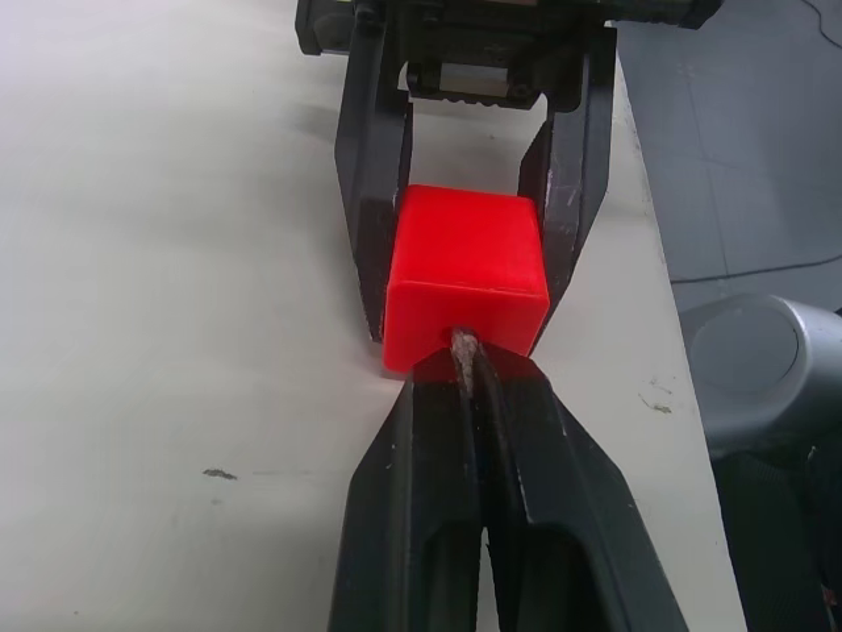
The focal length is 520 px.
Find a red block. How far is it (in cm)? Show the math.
Position in the image: (466, 260)
Edges: (389, 276), (547, 291)
Apparent size = √((547 - 389)² + (291 - 276)²) = 159 px
Physical size ≈ 3.0 cm
Depth = focal length × physical size / apparent size = 520 × 3.0 / 159 = 9.8 cm
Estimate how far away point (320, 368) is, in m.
0.12
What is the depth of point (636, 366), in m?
0.13
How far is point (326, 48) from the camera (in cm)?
13.3
